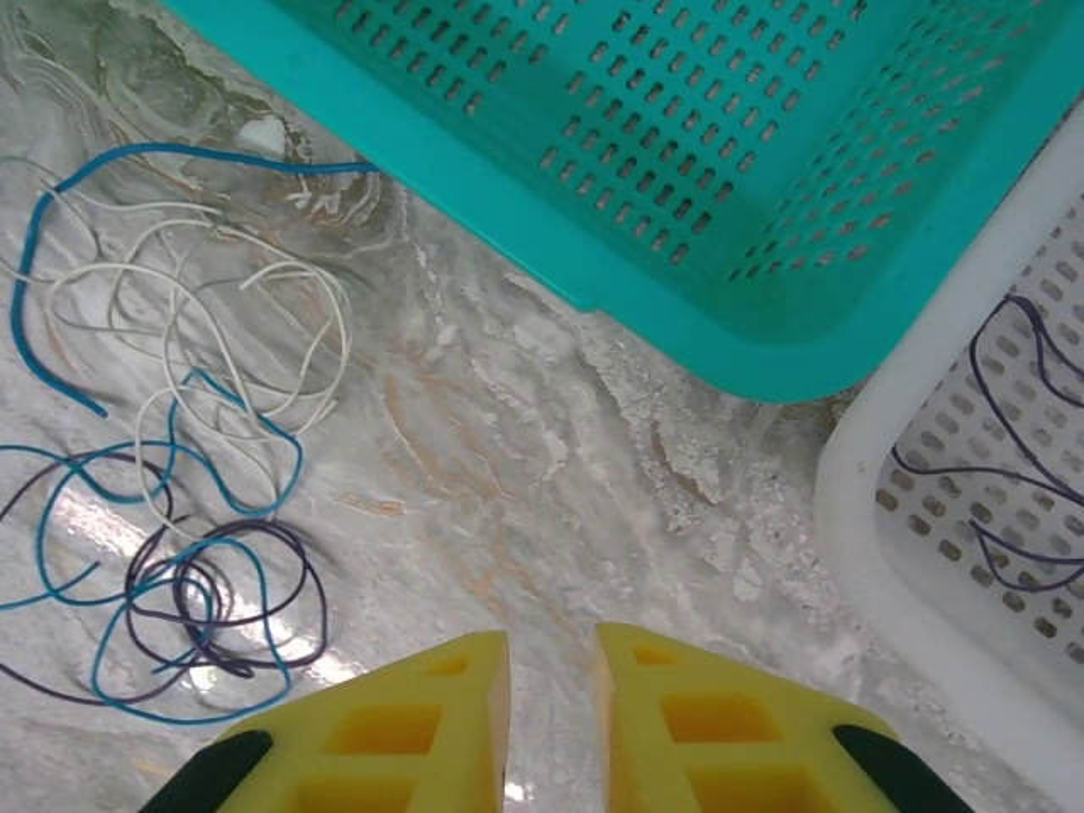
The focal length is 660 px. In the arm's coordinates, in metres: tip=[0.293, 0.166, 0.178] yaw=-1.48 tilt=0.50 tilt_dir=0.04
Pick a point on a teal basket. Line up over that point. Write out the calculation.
Teal basket: pixel (754, 178)
Spot straight below the gripper: (538, 524)
Offset right in the image ≈ 0.086 m
Offset up in the image ≈ 0.132 m
Image right, in the arm's axes = (cos(yaw), sin(yaw)) = (cos(-1.48), sin(-1.48)) = (0.091, -0.996)
Image up, in the arm's axes = (-sin(yaw), cos(yaw)) = (0.996, 0.091)
Move = offset right × image right + offset up × image up = 0.086 × (0.091, -0.996) + 0.132 × (0.996, 0.091) = (0.139, -0.074) m
New position = tip + move = (0.293, 0.166) + (0.139, -0.074) = (0.432, 0.092) m
Distance to move = √(0.139² + (-0.074)²) = 0.157 m
Already lined up (within 0.02 m)? 0.157 ≥ 0.02, so no
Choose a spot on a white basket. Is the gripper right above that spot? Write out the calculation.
White basket: pixel (961, 647)
Spot straight below the gripper: (538, 524)
Offset right in the image ≈ 0.098 m
Offset up in the image ≈ -0.019 m
Image right, in the arm's axes = (cos(yaw), sin(yaw)) = (cos(-1.48), sin(-1.48)) = (0.091, -0.996)
Image up, in the arm's axes = (-sin(yaw), cos(yaw)) = (0.996, 0.091)
Move = offset right × image right + offset up × image up = 0.098 × (0.091, -0.996) + (-0.019) × (0.996, 0.091) = (-0.010, -0.099) m
New position = tip + move = (0.293, 0.166) + (-0.010, -0.099) = (0.283, 0.067) m
Distance to move = √((-0.010)² + (-0.099)²) = 0.100 m
Lined up (within 0.02 m)? 0.100 ≥ 0.02, so no
